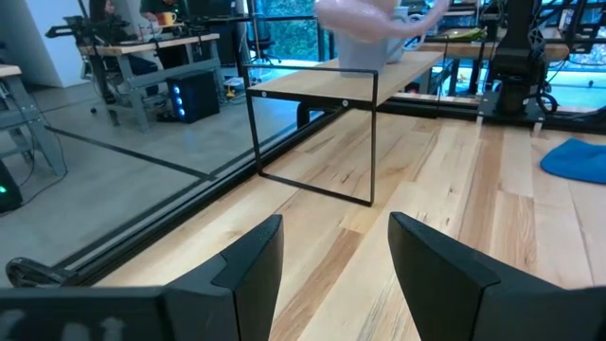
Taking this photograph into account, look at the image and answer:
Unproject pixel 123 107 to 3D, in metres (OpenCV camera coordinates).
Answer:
(-1.963, -0.715, 3.276)

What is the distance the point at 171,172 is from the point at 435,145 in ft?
7.421

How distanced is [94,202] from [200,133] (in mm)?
1275

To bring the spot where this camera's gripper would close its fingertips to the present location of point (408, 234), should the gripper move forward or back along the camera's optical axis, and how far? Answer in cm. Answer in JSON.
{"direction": "back", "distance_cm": 2.1}

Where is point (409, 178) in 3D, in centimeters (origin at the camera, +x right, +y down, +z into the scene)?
(16.4, 0.7, 48.7)

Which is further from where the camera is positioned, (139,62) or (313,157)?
(139,62)

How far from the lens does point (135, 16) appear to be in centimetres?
309.4

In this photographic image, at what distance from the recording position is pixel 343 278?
12.51 inches

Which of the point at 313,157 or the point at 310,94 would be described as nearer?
the point at 310,94

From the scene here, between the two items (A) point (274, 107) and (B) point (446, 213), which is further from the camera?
(A) point (274, 107)

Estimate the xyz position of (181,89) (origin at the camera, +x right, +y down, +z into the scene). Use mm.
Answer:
(-1319, -892, 3230)

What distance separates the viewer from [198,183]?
2246 mm

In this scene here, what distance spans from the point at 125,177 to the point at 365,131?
2.319 metres

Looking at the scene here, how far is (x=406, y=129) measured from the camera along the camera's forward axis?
67.1 centimetres

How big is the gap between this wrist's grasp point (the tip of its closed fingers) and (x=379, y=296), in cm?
22.0

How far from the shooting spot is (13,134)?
2.356 meters

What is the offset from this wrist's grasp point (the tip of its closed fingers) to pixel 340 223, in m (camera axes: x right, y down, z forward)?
(0.034, 0.045, 0.290)

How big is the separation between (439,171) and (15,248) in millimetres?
2270

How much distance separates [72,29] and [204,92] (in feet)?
4.628

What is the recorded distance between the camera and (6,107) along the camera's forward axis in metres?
2.144

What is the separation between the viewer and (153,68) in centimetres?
330.9

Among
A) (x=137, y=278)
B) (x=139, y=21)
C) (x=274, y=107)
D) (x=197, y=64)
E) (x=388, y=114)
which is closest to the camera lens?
(x=137, y=278)

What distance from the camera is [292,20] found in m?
4.525

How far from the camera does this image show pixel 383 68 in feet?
1.652

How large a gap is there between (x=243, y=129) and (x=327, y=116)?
8.360ft

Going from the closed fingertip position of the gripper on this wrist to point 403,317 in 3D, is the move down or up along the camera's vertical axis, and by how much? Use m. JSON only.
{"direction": "down", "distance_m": 0.110}

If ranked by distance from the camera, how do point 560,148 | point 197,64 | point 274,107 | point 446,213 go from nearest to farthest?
1. point 446,213
2. point 560,148
3. point 197,64
4. point 274,107
